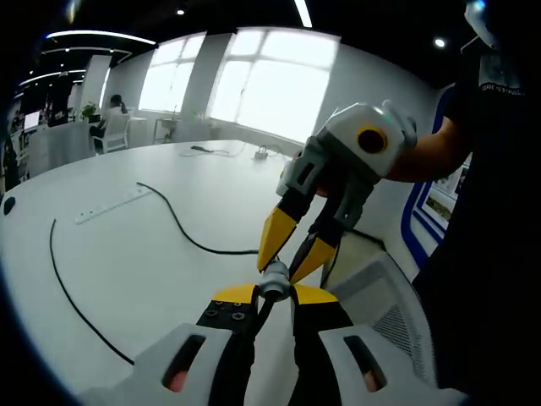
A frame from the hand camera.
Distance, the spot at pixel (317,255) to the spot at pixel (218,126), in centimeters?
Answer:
~305.5 cm
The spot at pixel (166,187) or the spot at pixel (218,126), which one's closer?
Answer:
The spot at pixel (166,187) is in front.
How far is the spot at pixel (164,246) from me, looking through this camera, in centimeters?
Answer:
The spot at pixel (164,246) sits about 33.5 cm away.
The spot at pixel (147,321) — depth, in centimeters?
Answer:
Close to 17.9 cm.
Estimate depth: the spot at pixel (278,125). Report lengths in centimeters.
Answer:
Estimated at 244.2 cm.
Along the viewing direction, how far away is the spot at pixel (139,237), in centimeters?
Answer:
Estimated at 32.3 cm.
